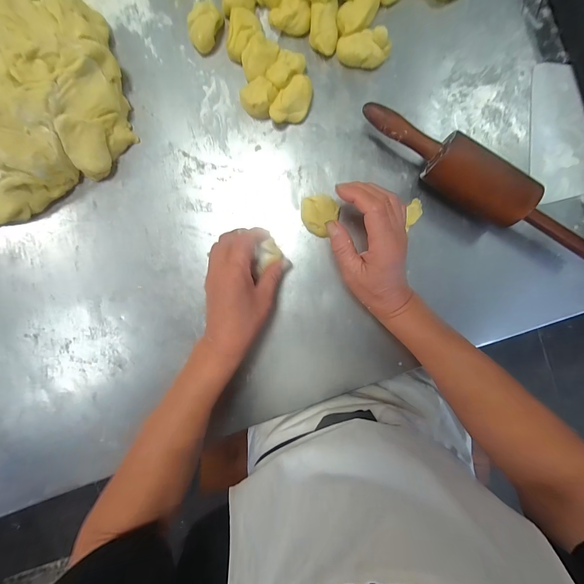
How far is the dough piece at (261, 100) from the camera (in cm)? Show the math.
Edge pixels: (259, 76), (258, 119)
Actual span ≈ 5.3 cm
Span in pixels = √((259 − 258)² + (119 − 76)²) = 43 px
Focal length ≈ 280 px
Distance = focal length × actual span / span in pixels = 280 × 5.3 / 43 = 34.5 cm
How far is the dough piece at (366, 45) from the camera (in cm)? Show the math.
Edge pixels: (336, 48), (390, 48)
Actual span ≈ 6.5 cm
Span in pixels = 390 − 336 = 54 px
Distance = focal length × actual span / span in pixels = 280 × 6.5 / 54 = 33.7 cm
